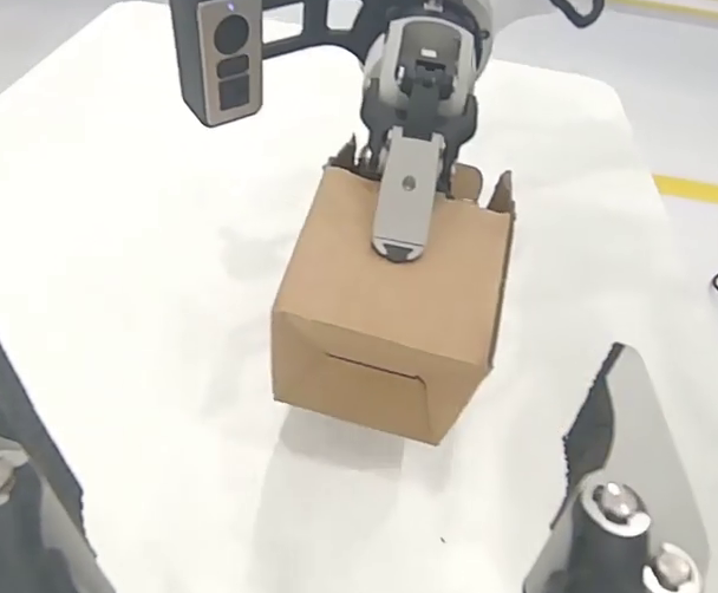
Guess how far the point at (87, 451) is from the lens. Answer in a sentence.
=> Seen from the camera, the point at (87, 451) lies at a depth of 27.0 cm.
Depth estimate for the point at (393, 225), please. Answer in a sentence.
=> Along the camera's viewing axis, the point at (393, 225) is 21.8 cm out.
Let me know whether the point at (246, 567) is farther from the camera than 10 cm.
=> yes
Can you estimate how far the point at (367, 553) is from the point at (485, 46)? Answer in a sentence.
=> Measured point to point, the point at (485, 46) and the point at (367, 553) are 27.1 cm apart.
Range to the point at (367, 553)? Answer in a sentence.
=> Along the camera's viewing axis, the point at (367, 553) is 25.5 cm out.
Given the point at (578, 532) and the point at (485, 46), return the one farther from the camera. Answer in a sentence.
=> Between the point at (578, 532) and the point at (485, 46), the greater distance from the camera belongs to the point at (485, 46).
